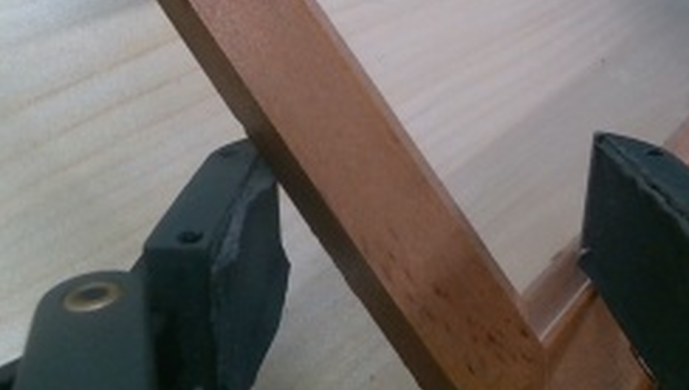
Q: What's the camera's distance to point (396, 371)? [cm] Number only.
A: 14.6
Q: Point (238, 1) nearer to the lens than point (156, 182)? Answer yes or no.
A: Yes
Q: Find the distance between point (168, 122) and the camera. [cm] Number only.
A: 16.2
Q: How much is the distance from point (560, 317) to point (396, 371)? [cm] Number only.
A: 5.9
Q: Estimate depth: point (100, 128). [cm] Number only.
A: 15.6
